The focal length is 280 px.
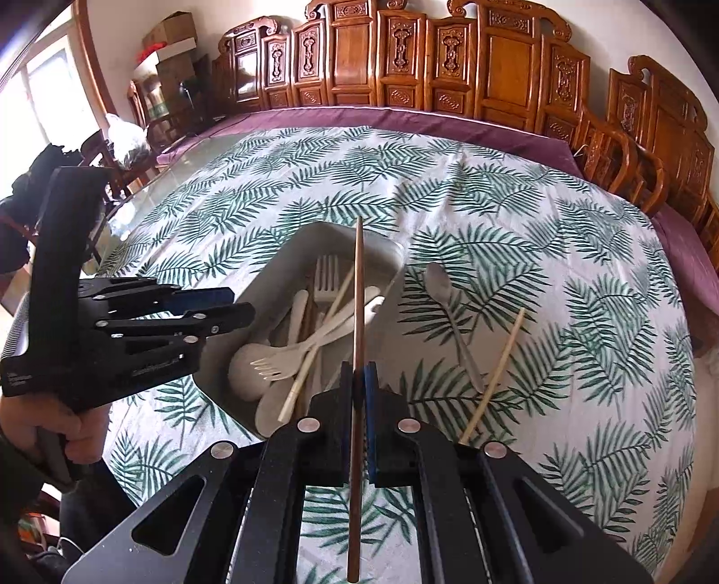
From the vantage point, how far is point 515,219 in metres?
0.338

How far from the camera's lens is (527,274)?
0.282 m

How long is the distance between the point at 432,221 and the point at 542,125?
96.4 centimetres

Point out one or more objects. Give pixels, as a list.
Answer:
- dark wooden chopstick (358, 292)

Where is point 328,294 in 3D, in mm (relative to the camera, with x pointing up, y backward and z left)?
(9, -285, 30)

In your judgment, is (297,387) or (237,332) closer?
(297,387)

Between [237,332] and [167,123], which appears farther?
[167,123]

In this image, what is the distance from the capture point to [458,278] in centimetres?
29.0

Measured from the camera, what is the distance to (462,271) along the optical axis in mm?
295

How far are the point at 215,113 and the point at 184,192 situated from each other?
1396 mm

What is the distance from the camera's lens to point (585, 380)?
0.202 metres

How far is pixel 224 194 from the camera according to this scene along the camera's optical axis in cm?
45.8

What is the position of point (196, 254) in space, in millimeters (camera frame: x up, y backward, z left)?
(73, -365, 245)

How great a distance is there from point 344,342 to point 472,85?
1.149 meters

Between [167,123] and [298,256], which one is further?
[167,123]

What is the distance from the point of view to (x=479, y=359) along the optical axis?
0.772 feet

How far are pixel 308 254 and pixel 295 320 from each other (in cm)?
7.5

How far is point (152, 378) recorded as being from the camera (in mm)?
95
